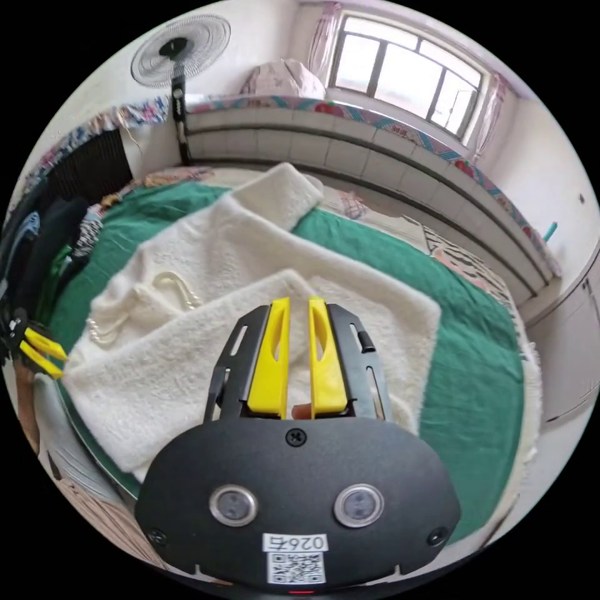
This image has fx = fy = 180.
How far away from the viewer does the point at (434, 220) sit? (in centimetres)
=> 84.3 centimetres
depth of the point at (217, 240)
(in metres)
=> 0.302 metres
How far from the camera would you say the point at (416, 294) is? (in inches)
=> 10.4 inches
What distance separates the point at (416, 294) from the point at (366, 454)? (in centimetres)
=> 29.0 centimetres
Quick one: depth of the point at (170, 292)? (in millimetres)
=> 243 millimetres
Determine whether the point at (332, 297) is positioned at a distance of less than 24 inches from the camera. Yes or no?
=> Yes
